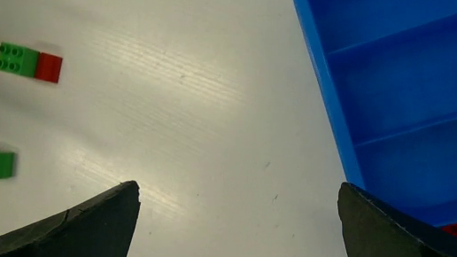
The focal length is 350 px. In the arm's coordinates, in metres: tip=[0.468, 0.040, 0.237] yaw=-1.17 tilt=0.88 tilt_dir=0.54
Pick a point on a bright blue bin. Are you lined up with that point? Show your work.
Bright blue bin: pixel (440, 43)
Spot straight below the gripper: (280, 163)
Offset right in the picture ≈ 0.157 m
Offset up in the picture ≈ 0.118 m
Picture right, in the arm's axes = (cos(yaw), sin(yaw)) = (cos(-1.17), sin(-1.17)) = (0.390, -0.921)
Picture up, in the arm's axes = (-sin(yaw), cos(yaw)) = (0.921, 0.390)
Move = offset right × picture right + offset up × picture up = 0.157 × (0.390, -0.921) + 0.118 × (0.921, 0.390) = (0.170, -0.099) m
Target = tip + move = (0.468, 0.040) + (0.170, -0.099) = (0.638, -0.059) m
Distance to move = √(0.170² + (-0.099)²) = 0.197 m
Lined up (within 0.02 m)? 0.197 ≥ 0.02, so no
